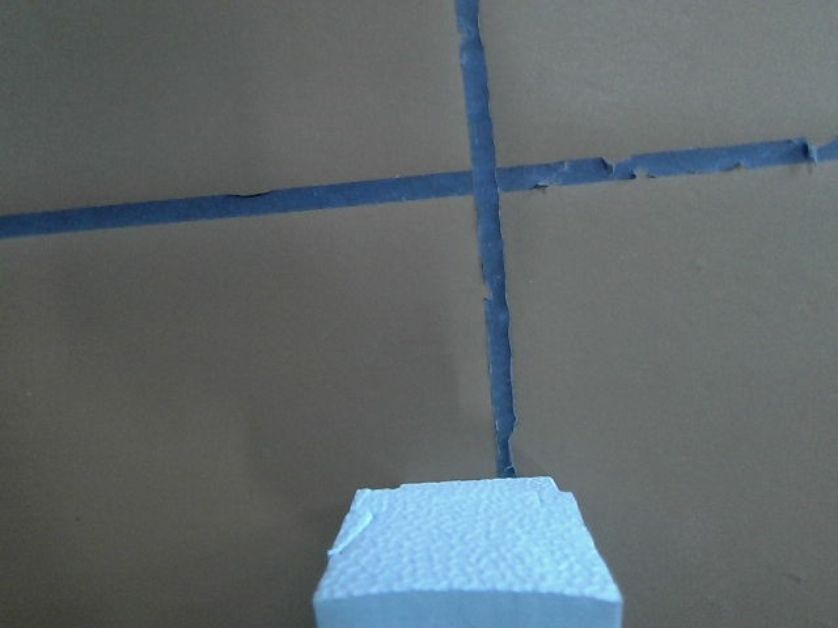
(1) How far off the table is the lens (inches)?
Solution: The camera is at 9.6 inches.
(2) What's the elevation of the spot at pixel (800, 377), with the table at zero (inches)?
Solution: It's 0.0 inches up.
